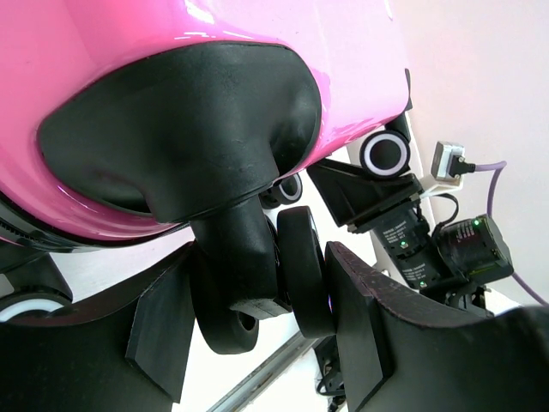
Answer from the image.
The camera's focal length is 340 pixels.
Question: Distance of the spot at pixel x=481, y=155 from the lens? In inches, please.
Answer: ~27 in

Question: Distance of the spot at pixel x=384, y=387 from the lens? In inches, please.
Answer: ~3 in

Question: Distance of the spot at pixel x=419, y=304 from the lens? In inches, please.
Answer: ~3 in

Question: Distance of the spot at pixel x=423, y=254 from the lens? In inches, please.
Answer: ~14 in

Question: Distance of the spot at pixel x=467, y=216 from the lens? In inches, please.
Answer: ~28 in

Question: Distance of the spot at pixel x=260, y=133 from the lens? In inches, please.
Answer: ~4 in

